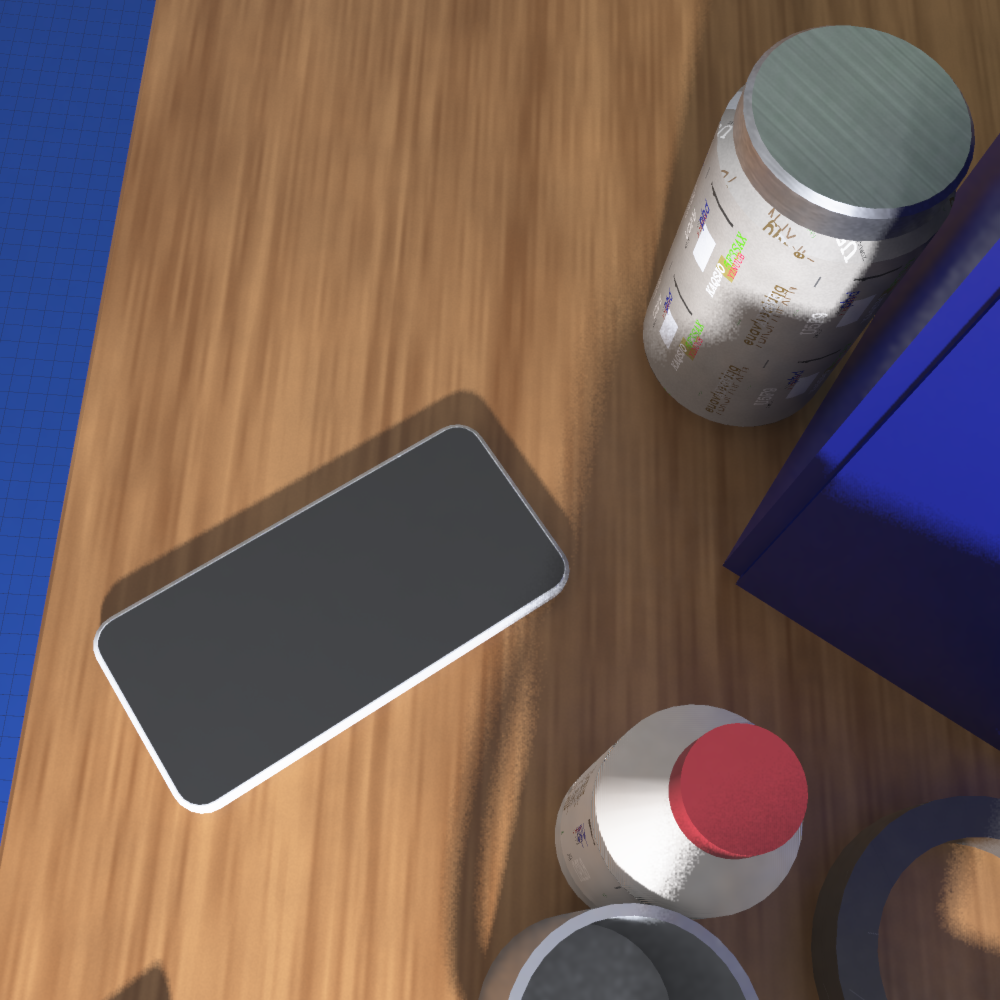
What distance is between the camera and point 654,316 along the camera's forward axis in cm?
43.8

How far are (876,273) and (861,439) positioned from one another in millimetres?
62

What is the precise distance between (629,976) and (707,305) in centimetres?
22.0

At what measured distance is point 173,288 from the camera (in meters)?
0.456

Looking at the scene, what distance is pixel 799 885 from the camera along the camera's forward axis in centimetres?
39.4

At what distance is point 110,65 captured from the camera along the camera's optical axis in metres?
1.390

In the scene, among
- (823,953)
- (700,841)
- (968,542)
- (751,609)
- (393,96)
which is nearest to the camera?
(700,841)

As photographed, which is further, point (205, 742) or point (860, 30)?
point (205, 742)

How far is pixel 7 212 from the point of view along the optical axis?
4.292ft

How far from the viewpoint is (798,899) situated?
1.289 ft

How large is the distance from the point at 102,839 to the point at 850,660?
0.872 ft

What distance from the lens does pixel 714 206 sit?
35.9 cm

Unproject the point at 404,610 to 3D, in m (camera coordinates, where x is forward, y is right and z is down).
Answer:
(0.409, -0.033, 0.039)

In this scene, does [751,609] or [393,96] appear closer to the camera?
[751,609]

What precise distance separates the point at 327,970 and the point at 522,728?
100 millimetres

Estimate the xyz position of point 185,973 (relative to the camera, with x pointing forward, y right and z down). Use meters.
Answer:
(0.370, -0.099, 0.150)

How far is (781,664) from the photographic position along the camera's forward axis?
0.422m
